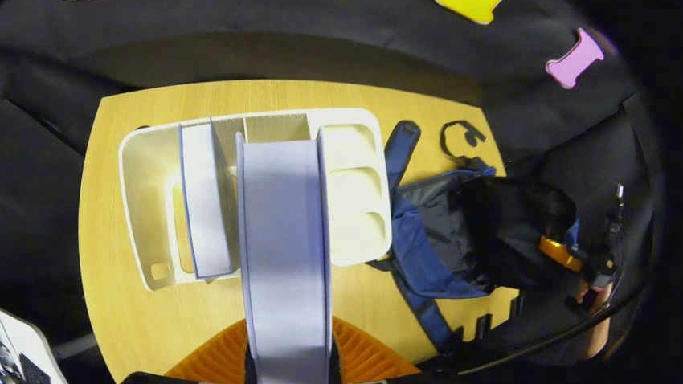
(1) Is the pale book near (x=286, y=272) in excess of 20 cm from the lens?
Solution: no
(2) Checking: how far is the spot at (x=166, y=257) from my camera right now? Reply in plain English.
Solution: Looks like 30.9 cm.
